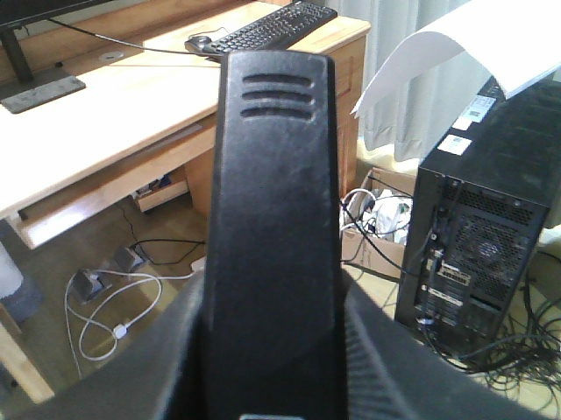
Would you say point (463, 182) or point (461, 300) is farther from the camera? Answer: point (461, 300)
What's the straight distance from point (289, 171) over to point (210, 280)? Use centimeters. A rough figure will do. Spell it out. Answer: three centimetres
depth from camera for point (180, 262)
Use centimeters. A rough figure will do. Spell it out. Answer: one hundred sixty-one centimetres
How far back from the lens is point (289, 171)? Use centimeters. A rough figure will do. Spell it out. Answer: eleven centimetres
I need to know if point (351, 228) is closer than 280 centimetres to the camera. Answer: yes
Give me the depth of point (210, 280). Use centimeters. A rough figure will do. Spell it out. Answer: eleven centimetres
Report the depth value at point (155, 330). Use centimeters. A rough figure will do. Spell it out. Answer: nine centimetres
